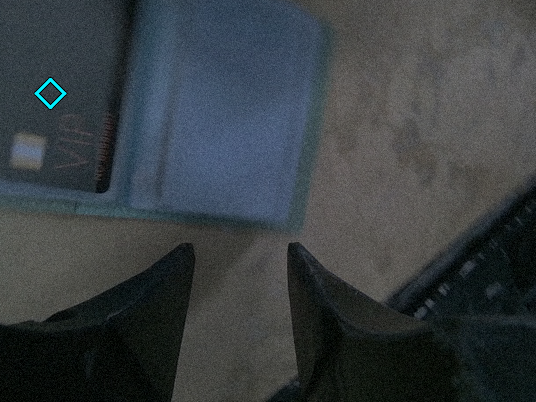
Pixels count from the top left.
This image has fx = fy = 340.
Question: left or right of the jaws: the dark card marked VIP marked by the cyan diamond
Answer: left

